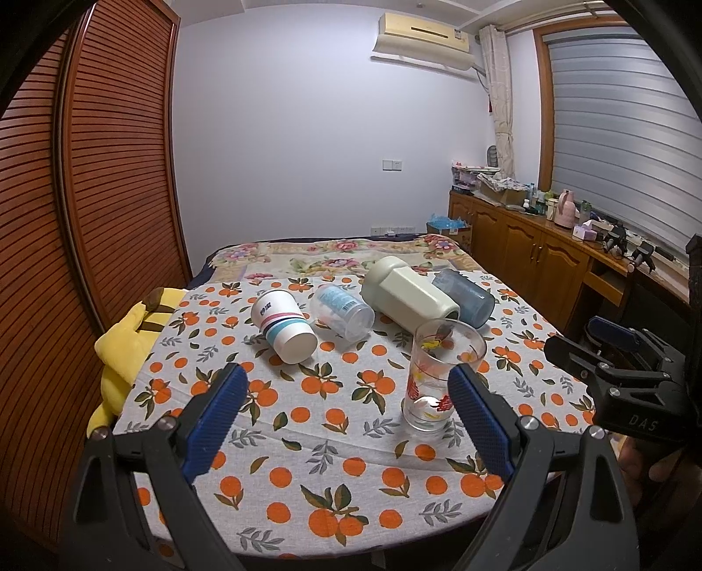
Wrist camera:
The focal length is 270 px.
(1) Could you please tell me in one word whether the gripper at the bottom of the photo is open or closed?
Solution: Open
(2) I'm trying to figure out how much farther back the yellow plush seen at (123, 347) is than the spot at pixel (408, 519). Any idea, in cm?
Solution: 24.1
(3) distance camera the striped paper cup seen at (285, 327)
(Unit: cm)
Solution: 31.3
(4) At what distance from the camera does the spot at pixel (435, 431) appear, in cm?
Solution: 24.3
(5) Which is further into the scene, the cluttered sideboard seen at (549, 237) or the blue-grey tumbler seen at (465, 296)?
Solution: cluttered sideboard
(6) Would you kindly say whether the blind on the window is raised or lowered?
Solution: The blind is lowered over the window.
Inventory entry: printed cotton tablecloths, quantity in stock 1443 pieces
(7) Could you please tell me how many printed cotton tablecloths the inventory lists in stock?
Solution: 1443 pieces
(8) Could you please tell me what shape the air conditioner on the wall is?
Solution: It is a long, rectangular box shape.
